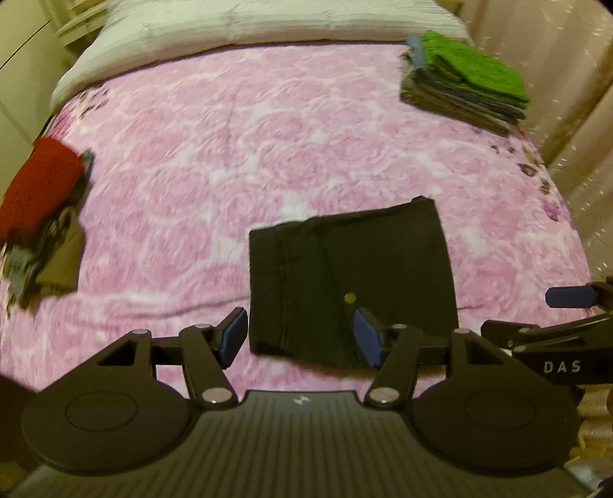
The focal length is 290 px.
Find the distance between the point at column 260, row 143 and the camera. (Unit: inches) 21.5in.
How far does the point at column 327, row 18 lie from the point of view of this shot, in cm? 65.3cm.
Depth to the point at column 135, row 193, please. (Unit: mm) 502mm.
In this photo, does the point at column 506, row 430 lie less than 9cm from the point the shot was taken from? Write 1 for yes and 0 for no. 1
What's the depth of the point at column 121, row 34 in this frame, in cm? 62.4cm.
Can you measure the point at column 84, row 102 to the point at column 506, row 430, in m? 1.109m.
